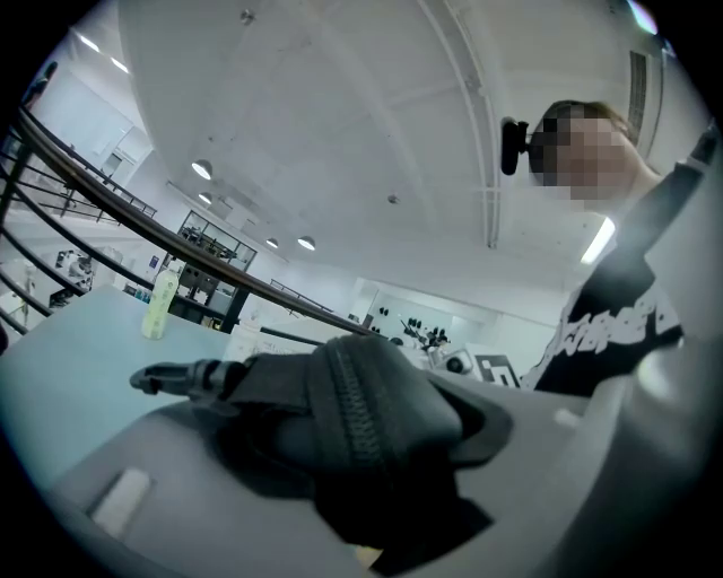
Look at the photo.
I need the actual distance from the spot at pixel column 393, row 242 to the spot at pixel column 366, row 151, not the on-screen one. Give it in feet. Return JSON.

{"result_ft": 7.8}

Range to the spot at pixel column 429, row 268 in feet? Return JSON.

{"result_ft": 12.4}

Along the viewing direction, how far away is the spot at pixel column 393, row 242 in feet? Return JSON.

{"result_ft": 14.7}

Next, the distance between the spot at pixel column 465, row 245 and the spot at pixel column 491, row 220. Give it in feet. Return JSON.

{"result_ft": 3.1}

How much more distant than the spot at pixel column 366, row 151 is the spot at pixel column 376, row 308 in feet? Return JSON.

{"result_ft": 10.8}

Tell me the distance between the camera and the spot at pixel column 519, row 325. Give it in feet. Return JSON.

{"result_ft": 8.2}

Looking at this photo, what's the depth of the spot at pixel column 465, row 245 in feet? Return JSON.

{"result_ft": 11.4}

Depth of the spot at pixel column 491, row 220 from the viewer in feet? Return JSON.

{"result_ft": 8.4}

